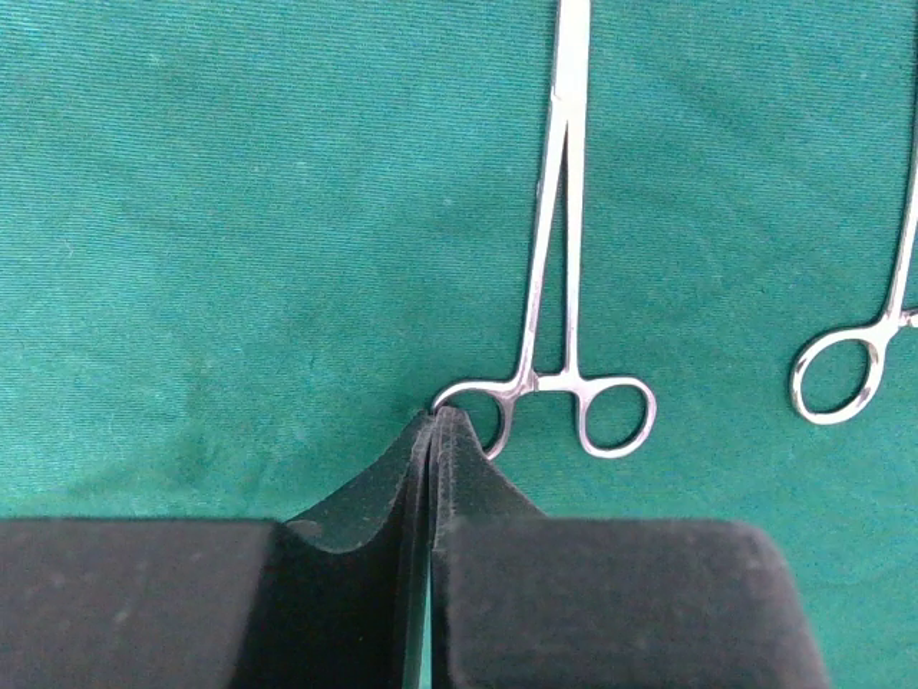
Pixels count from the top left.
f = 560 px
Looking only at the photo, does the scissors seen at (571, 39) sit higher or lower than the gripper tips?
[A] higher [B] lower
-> [A]
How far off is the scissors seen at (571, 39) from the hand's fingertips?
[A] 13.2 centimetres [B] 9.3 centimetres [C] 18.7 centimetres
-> [B]
